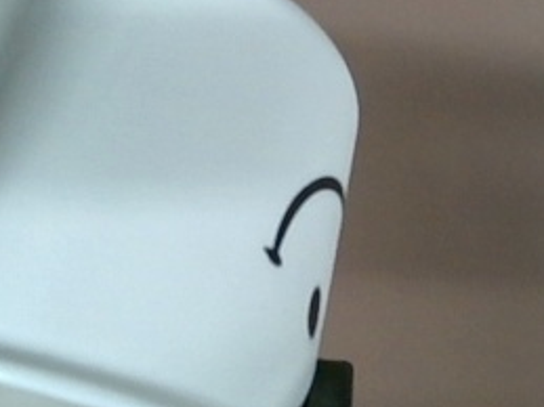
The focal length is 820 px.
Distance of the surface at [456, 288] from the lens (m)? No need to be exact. 0.46 m from the camera.
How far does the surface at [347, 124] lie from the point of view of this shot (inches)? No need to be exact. 5 in from the camera.
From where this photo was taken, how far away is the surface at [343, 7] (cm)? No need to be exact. 43 cm.
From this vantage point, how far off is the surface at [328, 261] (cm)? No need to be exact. 14 cm from the camera.
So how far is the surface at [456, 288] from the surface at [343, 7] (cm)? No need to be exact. That's roughly 17 cm.
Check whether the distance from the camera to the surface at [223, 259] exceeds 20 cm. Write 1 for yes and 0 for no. 0
